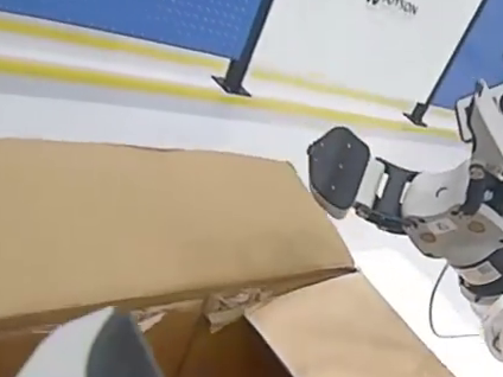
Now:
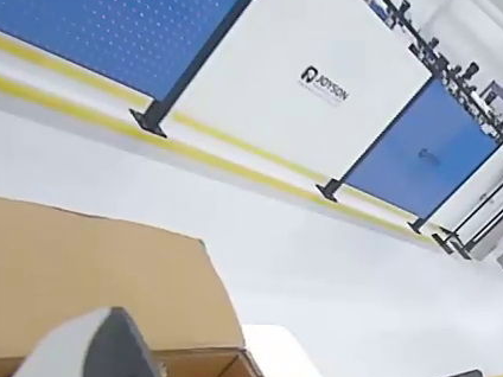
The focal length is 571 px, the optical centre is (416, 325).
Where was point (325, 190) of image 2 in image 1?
[413, 116]
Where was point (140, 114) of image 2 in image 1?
[221, 78]
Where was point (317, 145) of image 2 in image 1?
[395, 69]
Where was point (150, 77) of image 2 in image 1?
[222, 38]
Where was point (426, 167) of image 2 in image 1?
out of view
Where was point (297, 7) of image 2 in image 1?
out of view
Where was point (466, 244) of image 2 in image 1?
out of view
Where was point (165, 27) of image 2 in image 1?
out of view
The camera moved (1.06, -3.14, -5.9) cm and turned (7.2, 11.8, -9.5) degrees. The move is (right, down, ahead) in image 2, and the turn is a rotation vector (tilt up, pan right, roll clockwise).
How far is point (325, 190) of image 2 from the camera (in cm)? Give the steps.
In image 1: (413, 116)
Lens distortion: small
With the camera's turn undone = (413, 116) rotated by (-7.2, -11.8, 9.5) degrees = (325, 184)
Disparity in y = 184 − 190 = -6 px, too small to triangulate
Estimated depth ≈ 379.7 cm
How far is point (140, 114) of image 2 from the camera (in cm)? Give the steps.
In image 1: (221, 78)
Lens distortion: too large to triangulate
Estimated depth ≈ 249.1 cm
